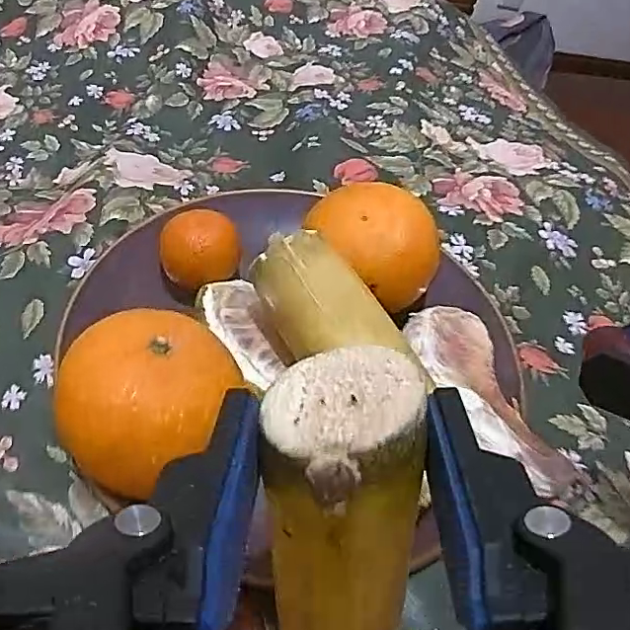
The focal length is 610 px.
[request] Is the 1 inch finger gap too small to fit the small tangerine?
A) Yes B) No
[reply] A
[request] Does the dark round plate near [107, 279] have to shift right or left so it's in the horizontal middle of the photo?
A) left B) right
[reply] B
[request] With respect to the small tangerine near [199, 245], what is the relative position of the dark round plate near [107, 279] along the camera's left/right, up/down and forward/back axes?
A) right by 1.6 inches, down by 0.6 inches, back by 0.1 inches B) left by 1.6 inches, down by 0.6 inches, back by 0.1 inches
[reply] B
